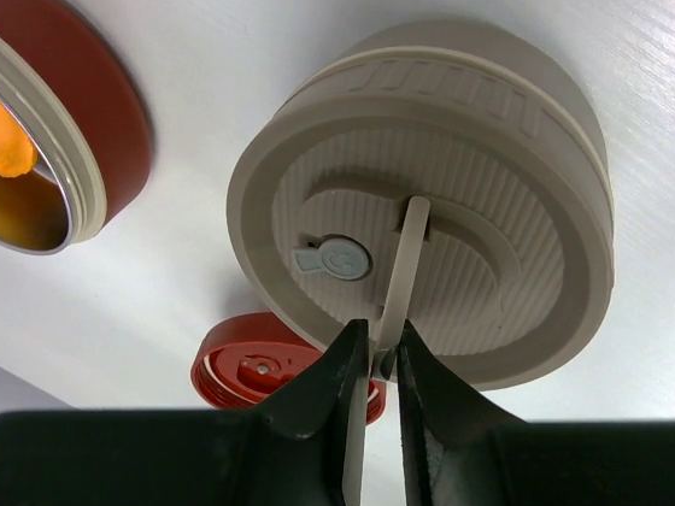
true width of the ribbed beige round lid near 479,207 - 3.8 in
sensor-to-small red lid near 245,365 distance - 11.4 in
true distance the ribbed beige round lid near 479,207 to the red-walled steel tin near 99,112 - 6.2 in
